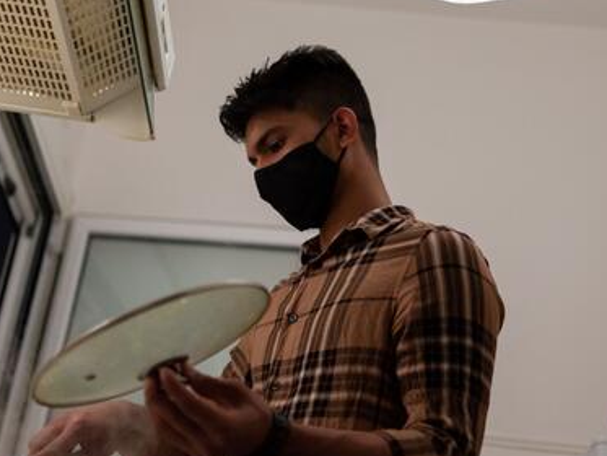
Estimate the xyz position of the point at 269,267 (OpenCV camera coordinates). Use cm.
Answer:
(-10, 12, 348)

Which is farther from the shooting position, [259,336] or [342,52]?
[342,52]

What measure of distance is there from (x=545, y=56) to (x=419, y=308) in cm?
252

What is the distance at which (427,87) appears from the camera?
3806mm

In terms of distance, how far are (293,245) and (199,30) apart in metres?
0.90

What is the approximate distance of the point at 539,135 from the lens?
3.72 metres

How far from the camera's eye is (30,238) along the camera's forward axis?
3.42m

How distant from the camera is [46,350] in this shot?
3292mm

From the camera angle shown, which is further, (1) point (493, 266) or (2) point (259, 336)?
(1) point (493, 266)

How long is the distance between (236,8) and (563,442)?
1.77 meters

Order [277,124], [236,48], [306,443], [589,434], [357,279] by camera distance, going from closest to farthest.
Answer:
[306,443] → [357,279] → [277,124] → [589,434] → [236,48]

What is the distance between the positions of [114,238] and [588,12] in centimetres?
171

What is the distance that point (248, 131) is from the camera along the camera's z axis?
202 centimetres

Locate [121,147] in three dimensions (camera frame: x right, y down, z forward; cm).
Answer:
(-58, -25, 369)

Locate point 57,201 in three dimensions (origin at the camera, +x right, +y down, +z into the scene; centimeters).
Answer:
(-72, -8, 343)

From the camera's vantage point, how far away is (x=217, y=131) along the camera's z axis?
371cm

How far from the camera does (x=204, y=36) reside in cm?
389

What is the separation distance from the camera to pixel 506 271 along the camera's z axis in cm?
350

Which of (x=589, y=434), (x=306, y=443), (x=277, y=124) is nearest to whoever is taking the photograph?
(x=306, y=443)

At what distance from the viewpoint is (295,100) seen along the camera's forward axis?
2.01m

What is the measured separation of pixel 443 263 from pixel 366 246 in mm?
189

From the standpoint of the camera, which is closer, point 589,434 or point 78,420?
point 78,420

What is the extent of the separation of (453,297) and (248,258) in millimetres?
2018
